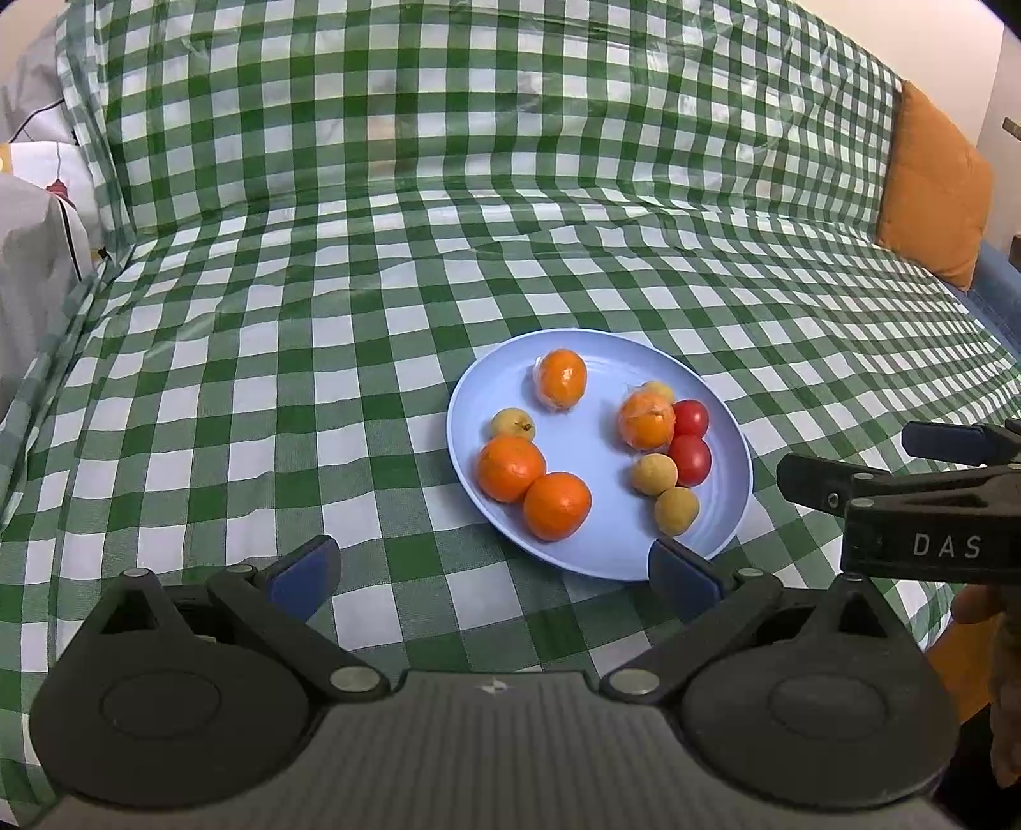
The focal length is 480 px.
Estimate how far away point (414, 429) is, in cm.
31.2
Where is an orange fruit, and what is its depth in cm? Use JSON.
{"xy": [558, 502], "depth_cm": 24.2}
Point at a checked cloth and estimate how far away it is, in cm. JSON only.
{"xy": [342, 197], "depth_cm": 50.9}
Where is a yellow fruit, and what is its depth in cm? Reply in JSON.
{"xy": [654, 474], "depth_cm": 27.8}
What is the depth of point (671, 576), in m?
0.114
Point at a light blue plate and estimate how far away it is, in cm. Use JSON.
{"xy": [579, 442], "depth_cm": 31.3}
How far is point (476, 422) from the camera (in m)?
0.305
